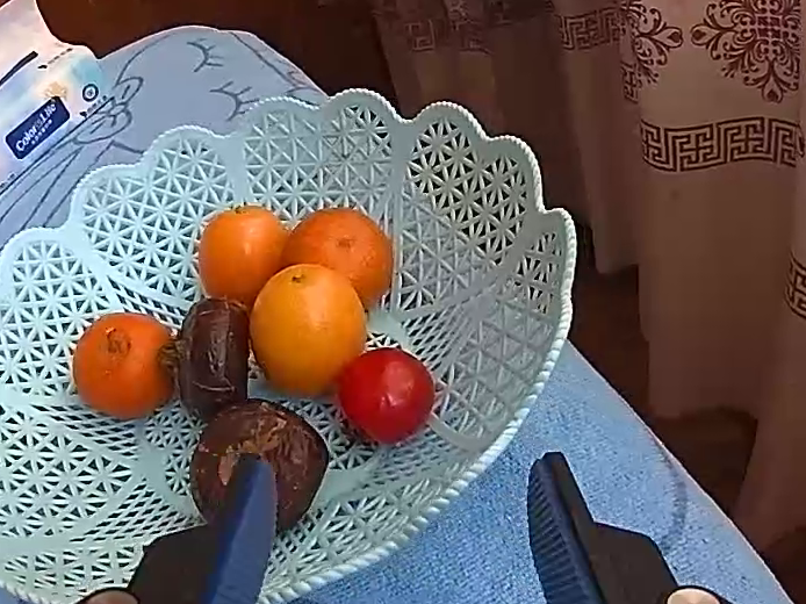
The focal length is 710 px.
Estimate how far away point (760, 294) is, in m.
0.708
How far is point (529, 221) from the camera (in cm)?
21.6
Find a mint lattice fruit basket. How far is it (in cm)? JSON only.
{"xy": [64, 495], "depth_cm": 20.6}
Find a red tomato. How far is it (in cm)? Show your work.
Position in the image: (387, 390)
Opposite edges: (353, 360), (421, 428)
Size in pixels = sqrt((421 - 353)^2 + (428 - 360)^2) = 96 px
True size ≈ 2.8 cm
Distance from the camera = focal length * true size / size in pixels = 710 * 2.8 / 96 = 20.7 cm
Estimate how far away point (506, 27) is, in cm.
89.8
